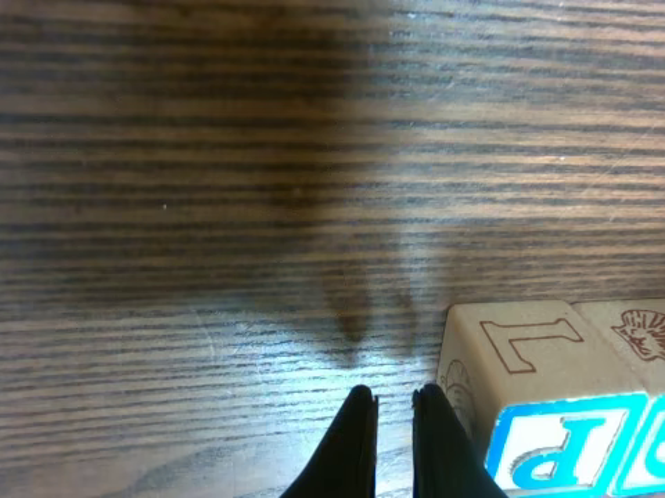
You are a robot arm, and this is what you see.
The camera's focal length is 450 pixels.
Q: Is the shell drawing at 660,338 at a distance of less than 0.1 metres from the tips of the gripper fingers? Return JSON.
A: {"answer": true}
